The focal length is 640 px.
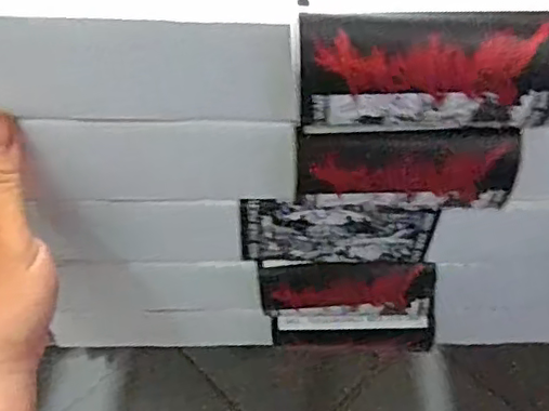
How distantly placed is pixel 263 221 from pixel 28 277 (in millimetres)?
110

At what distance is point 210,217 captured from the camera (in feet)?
1.06

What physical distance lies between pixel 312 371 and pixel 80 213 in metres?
1.14

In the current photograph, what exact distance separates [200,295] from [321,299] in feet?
0.22

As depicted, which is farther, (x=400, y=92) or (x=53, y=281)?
(x=53, y=281)

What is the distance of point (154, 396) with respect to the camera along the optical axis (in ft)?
4.36

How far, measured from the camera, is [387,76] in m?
0.23

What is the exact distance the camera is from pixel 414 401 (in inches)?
54.47

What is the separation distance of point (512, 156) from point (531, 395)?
47.17 inches

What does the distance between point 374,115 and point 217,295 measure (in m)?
0.17

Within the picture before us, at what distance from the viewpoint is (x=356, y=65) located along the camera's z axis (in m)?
0.23

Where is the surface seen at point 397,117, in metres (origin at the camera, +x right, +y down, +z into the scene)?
(0.049, -0.035, 0.248)

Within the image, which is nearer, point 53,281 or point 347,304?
point 53,281

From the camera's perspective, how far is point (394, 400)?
1388 millimetres

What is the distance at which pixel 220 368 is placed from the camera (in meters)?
1.37

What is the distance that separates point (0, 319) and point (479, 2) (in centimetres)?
21.8

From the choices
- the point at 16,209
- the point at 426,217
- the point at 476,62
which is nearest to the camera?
the point at 476,62

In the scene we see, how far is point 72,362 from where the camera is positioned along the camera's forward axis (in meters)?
1.30

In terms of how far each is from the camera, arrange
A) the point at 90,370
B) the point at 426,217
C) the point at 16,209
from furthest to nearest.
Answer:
the point at 90,370 > the point at 426,217 > the point at 16,209

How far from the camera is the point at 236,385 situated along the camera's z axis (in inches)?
53.84

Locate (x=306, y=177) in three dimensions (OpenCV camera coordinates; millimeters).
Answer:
(14, -12, 273)

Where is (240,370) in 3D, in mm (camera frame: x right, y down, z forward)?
(-65, 339, 1370)

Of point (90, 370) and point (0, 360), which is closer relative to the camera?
point (0, 360)
